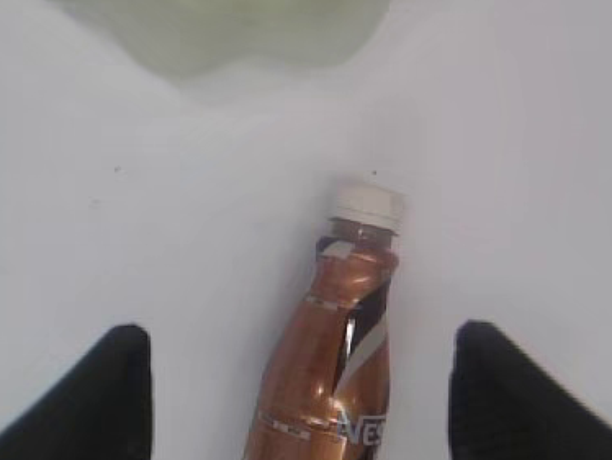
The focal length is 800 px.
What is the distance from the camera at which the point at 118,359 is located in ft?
0.34

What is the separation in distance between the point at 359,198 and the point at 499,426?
259 mm

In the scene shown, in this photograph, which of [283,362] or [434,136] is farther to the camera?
[434,136]

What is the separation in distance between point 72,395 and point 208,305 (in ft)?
0.98

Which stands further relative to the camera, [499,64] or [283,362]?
[499,64]

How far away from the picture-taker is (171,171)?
0.39 meters

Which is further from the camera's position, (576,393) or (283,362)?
(576,393)

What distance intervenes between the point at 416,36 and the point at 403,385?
0.17 metres

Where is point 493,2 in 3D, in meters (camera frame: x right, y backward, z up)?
(0.092, -0.392, 0.112)

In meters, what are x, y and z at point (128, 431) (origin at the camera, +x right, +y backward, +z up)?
(-0.023, -0.105, -0.026)

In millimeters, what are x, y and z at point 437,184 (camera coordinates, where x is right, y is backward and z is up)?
(65, -396, 23)

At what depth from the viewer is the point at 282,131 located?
0.39 meters

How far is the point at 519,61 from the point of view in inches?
15.53

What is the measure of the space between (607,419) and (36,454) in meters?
0.37

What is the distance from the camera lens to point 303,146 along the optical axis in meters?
0.39

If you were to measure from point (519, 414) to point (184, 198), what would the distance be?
0.31 m

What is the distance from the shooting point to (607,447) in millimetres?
87

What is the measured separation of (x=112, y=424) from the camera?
97 millimetres

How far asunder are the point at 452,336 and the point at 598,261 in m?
0.08

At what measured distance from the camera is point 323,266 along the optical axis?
0.36 metres

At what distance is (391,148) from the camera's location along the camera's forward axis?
0.39 meters
